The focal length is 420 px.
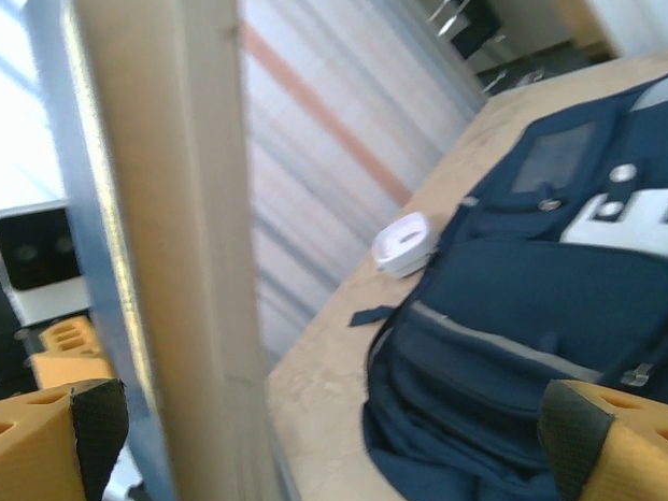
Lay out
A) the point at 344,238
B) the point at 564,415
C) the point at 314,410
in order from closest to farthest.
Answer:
the point at 564,415 < the point at 314,410 < the point at 344,238

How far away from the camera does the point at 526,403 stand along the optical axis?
27.7 cm

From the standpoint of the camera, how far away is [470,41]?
258.2cm

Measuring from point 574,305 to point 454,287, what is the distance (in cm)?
13.9

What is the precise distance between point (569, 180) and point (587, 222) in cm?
7.2

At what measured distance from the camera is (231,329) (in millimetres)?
77

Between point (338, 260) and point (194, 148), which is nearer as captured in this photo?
point (194, 148)

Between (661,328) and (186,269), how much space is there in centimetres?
28.9

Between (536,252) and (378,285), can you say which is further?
(378,285)

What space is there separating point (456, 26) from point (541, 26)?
0.474m

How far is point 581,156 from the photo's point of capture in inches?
16.86

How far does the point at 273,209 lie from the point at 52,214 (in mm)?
555

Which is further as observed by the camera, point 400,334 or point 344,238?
point 344,238

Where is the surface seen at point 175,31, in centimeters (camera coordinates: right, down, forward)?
(-2.3, -3.2, 6.0)

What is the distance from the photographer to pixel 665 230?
0.308m

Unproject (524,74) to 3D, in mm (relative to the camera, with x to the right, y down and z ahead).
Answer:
(1190, -1100, 2639)

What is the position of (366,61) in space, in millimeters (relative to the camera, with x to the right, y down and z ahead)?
(60, -350, 781)

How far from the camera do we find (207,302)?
0.075m

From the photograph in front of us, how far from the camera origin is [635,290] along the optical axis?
0.925 feet

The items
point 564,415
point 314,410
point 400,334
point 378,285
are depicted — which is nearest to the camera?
point 564,415

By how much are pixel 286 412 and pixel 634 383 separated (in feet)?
1.565

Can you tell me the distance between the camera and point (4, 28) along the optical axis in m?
0.602

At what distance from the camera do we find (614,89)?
0.552 meters
